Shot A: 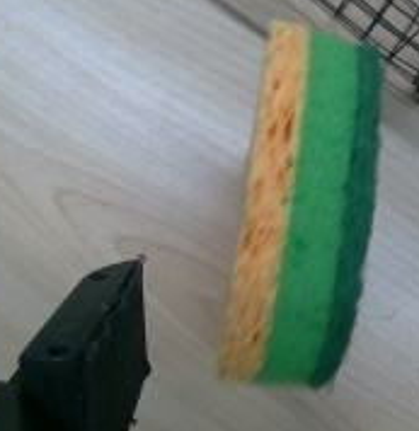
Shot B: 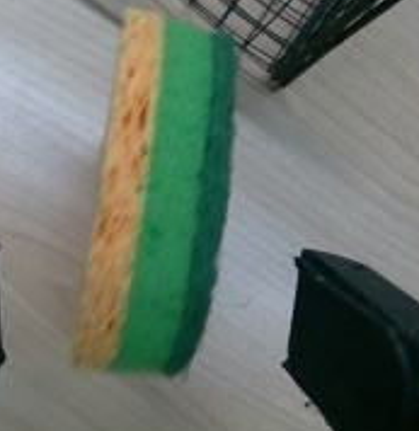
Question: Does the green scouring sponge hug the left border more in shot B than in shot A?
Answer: Yes

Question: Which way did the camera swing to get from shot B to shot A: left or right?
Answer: Left

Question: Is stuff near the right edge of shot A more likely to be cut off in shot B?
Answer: No

